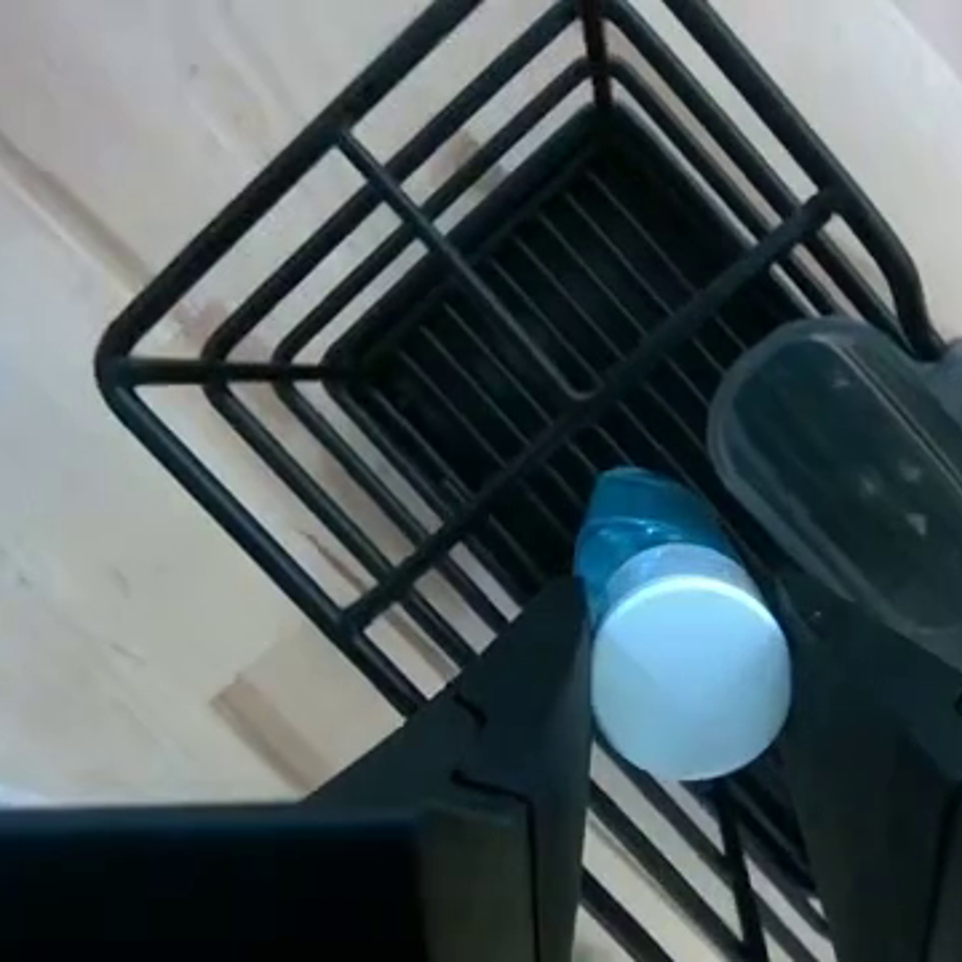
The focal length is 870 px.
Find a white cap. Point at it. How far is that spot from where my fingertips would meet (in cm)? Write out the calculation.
Where the fingertips would meet: at (696, 621), depth ≈ 10.9 cm
White cap: at (690, 653), depth ≈ 9.5 cm
Forward = object depth − fingertip depth = 9.5 − 10.9 = -1.4 cm
Right of the fingertips ≈ -0.2 cm
Down from the fingertips ≈ 0.1 cm
Distance = √(forward² + right² + down²) = √((-1.4)² + (-0.2)² + 0.1²) = 1.4 cm
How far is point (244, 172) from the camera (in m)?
0.193
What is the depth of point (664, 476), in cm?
18.3
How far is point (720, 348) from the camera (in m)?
0.198
